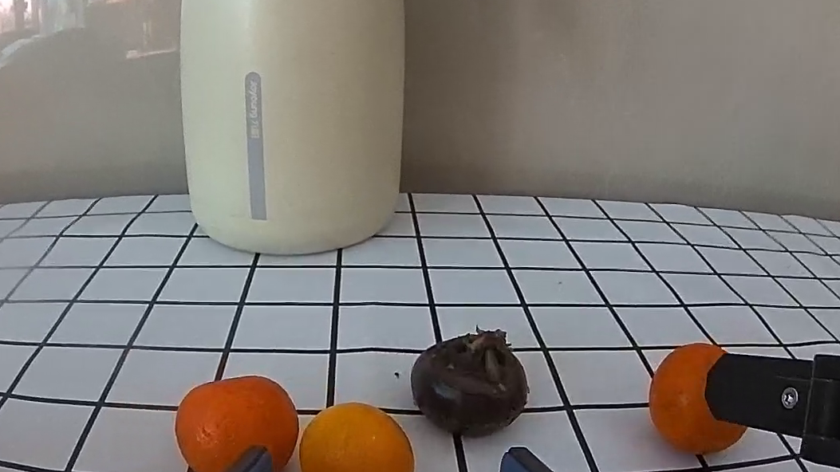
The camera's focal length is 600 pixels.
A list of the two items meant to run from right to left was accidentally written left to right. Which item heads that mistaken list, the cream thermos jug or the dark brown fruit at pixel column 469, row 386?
The cream thermos jug
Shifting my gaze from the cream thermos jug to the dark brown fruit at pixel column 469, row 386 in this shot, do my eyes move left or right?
Right
